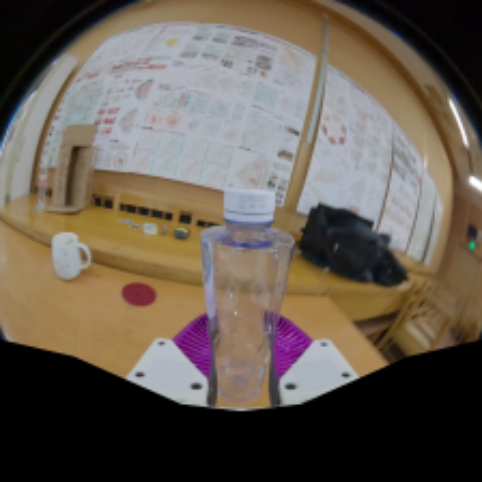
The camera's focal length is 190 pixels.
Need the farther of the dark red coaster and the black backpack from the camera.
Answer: the black backpack
